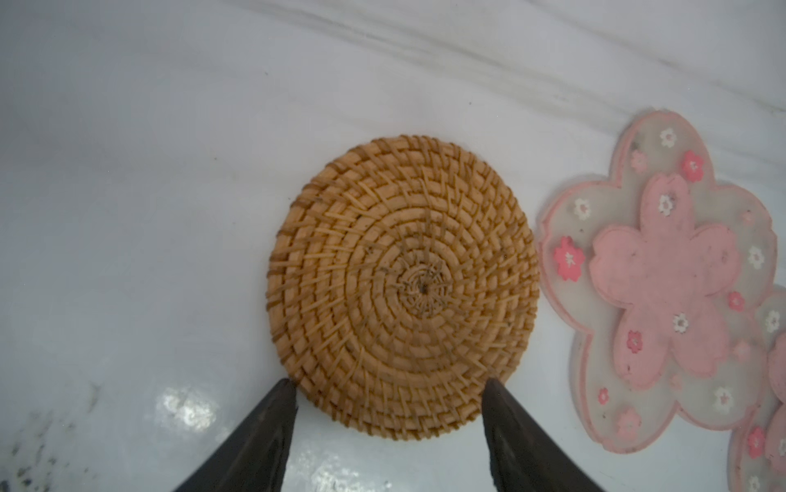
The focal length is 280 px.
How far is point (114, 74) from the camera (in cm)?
8.7
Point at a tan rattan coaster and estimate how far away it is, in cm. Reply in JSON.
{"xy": [402, 275], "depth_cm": 10.6}
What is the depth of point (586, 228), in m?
0.13
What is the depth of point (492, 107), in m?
0.12
